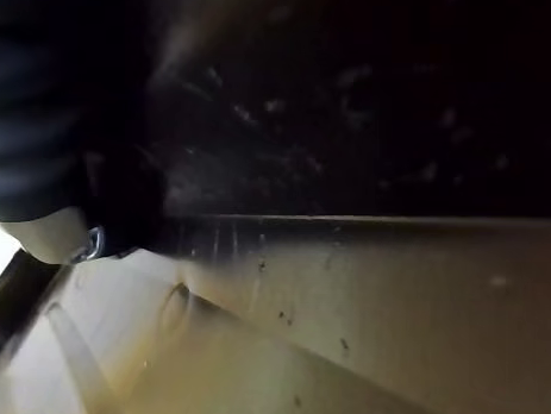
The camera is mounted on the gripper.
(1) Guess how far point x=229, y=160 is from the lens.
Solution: approx. 0.067 m
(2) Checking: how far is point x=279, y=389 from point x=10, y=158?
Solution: approx. 0.055 m
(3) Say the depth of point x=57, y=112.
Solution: approx. 0.060 m
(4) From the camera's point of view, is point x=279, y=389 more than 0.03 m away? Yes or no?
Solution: yes
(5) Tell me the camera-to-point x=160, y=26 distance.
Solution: approx. 0.059 m
